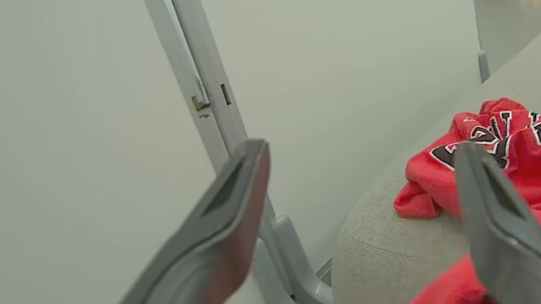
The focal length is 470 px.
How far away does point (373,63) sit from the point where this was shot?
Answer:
37.7 inches
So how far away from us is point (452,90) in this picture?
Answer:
46.9 inches
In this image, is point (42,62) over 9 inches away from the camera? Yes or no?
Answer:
yes
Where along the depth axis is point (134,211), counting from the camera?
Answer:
25.4 inches
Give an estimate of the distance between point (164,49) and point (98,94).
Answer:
4.3 inches
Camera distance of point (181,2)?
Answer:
26.3 inches
